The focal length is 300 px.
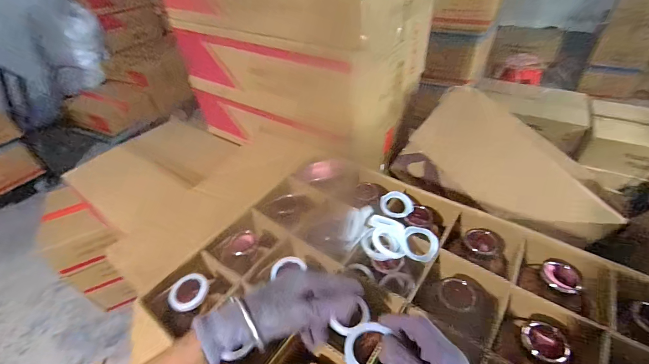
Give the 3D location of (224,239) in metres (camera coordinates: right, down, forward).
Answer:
(-0.186, 0.106, 0.561)

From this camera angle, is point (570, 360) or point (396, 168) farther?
point (396, 168)

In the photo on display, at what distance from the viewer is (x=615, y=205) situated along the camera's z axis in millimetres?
897

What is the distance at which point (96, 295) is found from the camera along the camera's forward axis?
1.688 m

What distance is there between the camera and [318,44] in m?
0.815

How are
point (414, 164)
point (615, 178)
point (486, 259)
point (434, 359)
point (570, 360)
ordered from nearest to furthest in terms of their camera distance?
point (434, 359) < point (570, 360) < point (486, 259) < point (414, 164) < point (615, 178)

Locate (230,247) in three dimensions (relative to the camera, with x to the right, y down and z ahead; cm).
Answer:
(-17.2, 12.0, 55.2)

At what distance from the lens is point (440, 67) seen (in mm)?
1988

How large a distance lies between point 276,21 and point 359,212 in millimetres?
579

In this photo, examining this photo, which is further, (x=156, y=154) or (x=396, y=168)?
(x=156, y=154)

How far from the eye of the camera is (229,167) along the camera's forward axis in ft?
2.669

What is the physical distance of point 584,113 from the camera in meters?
1.678

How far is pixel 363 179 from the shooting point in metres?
0.641

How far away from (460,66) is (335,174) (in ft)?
5.274

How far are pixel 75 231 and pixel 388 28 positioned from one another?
1983 millimetres

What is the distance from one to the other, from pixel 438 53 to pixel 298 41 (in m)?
1.465

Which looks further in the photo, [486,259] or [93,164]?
[93,164]

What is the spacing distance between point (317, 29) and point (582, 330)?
800 mm

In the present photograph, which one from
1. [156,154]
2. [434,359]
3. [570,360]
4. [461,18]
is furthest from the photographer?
[461,18]

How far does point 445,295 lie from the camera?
17.88 inches

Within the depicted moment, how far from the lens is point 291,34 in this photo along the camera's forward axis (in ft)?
2.671

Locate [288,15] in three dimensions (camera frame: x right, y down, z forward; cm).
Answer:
(-9.4, -43.4, 78.5)

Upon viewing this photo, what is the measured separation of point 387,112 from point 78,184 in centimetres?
109.0
